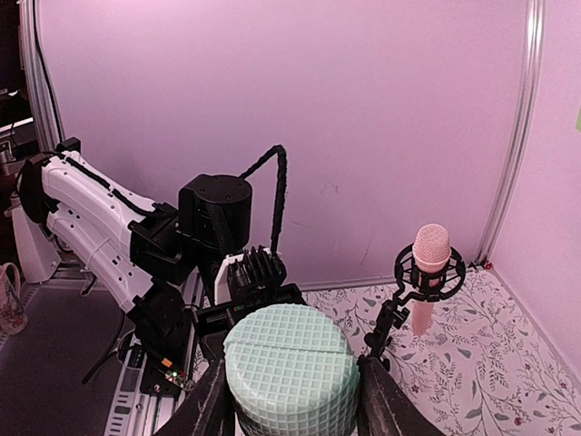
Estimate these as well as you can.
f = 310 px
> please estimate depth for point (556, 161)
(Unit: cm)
47.3
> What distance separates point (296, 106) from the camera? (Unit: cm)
53.3
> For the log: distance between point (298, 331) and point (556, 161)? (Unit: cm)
69.2
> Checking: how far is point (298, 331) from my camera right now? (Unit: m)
0.082
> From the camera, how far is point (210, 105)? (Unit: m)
0.519
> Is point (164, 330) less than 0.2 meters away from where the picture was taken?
Nope
